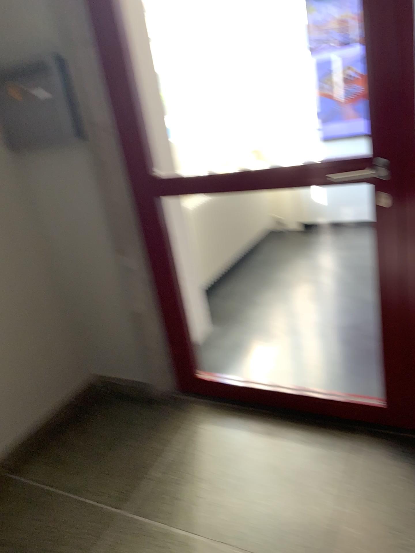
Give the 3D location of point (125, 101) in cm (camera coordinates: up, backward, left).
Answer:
(70, -186, 33)

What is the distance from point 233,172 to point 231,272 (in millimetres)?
2015

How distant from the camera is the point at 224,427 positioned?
206 centimetres

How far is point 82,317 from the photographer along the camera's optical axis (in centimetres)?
242

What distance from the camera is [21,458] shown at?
2092 millimetres

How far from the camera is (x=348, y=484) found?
65.3 inches

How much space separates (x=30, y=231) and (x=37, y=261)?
148 mm

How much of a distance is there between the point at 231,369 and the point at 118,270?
825 millimetres

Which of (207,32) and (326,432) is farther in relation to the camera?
(207,32)

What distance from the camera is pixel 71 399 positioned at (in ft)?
7.95

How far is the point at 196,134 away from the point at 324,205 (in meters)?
1.39

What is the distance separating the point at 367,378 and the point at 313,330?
672 millimetres

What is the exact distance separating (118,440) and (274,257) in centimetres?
224

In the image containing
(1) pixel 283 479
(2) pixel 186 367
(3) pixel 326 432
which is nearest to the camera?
(1) pixel 283 479

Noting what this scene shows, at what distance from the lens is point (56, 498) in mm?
1831

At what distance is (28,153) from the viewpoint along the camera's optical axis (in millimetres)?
2107

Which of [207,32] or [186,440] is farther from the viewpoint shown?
[207,32]

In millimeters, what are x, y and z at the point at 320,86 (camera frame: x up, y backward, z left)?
(1611, -3949, -953)

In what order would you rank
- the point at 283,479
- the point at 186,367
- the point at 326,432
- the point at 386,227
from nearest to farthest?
1. the point at 386,227
2. the point at 283,479
3. the point at 326,432
4. the point at 186,367

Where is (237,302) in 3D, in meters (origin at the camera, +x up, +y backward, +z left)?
(-0.19, -3.21, -0.20)

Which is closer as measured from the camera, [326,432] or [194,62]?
[326,432]

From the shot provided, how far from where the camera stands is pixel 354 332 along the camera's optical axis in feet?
8.52

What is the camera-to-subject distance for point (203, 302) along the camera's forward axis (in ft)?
10.5
